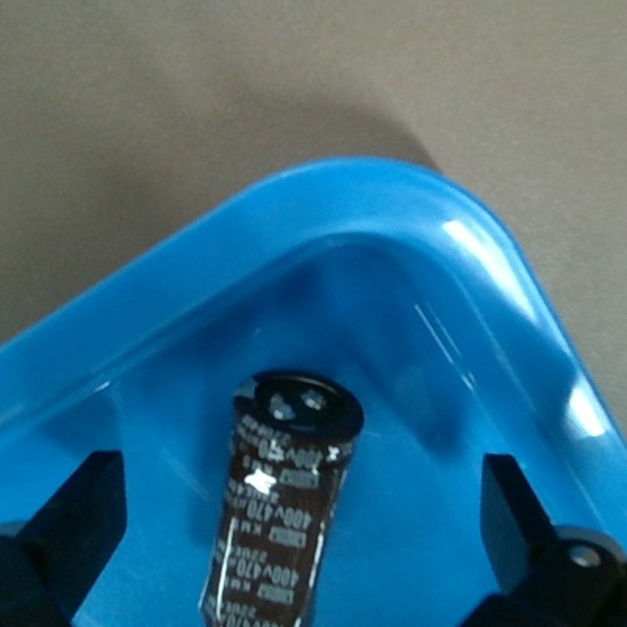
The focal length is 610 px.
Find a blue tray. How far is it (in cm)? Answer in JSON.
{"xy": [361, 271], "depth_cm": 14.3}
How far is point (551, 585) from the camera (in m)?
0.097
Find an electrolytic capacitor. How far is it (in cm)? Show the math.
Position in the image: (299, 422)
Edges: (226, 494), (332, 512)
Size in the image = √((332 − 226)² + (512 − 494)²) = 108 px
Real size ≈ 2.3 cm
Depth = focal length × real size ÷ size in the image = 610 × 2.3 ÷ 108 = 13.0 cm
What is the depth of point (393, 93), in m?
0.133
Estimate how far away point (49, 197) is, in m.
0.138
